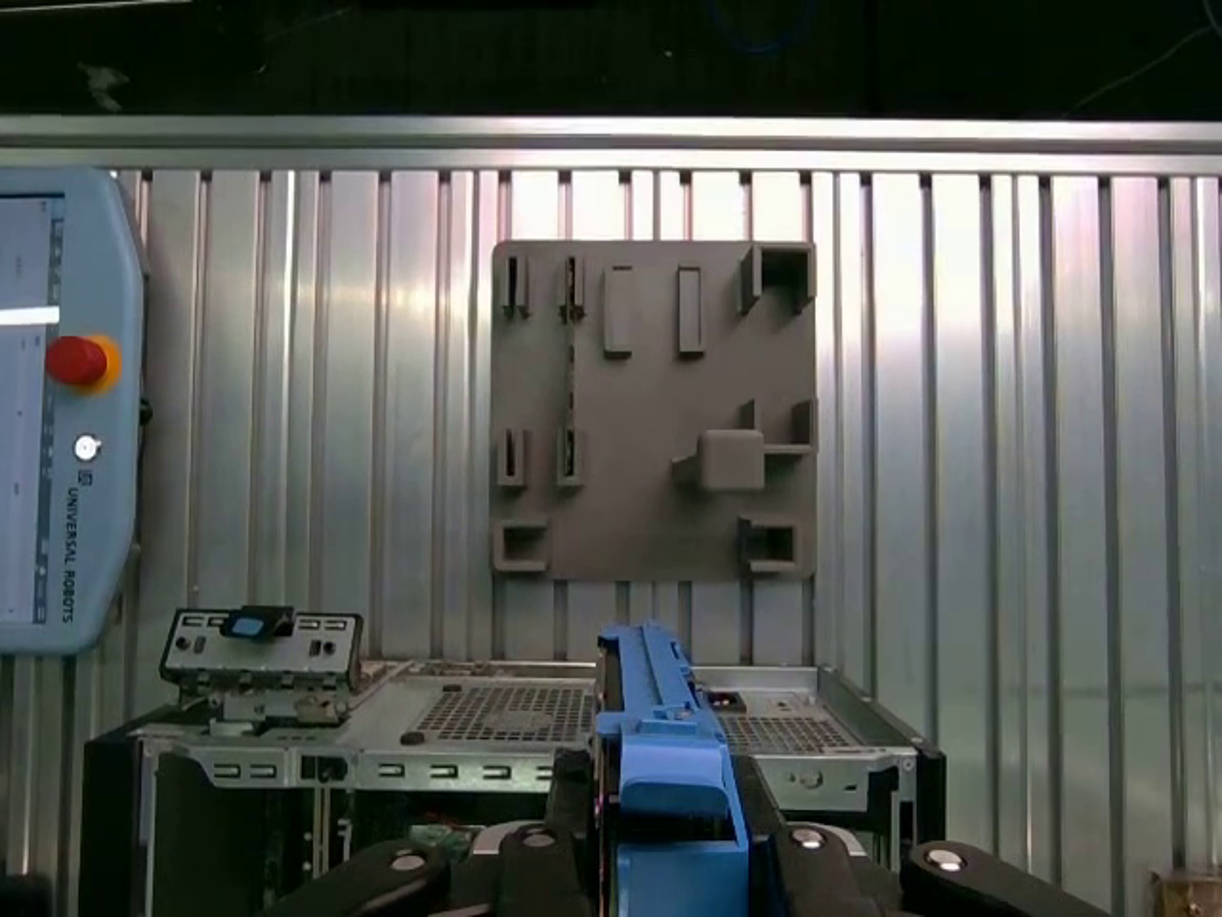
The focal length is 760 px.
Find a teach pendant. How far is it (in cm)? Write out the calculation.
Pixel: (56, 421)
Edges: (72, 169), (72, 654)
Span in the image = 654 - 169 = 485 px
Real span ≈ 29.2 cm
Depth = focal length × real span / span in the image = 760 × 29.2 / 485 = 45.8 cm
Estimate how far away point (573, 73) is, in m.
1.345
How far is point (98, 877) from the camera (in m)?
0.309
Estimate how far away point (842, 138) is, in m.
0.496
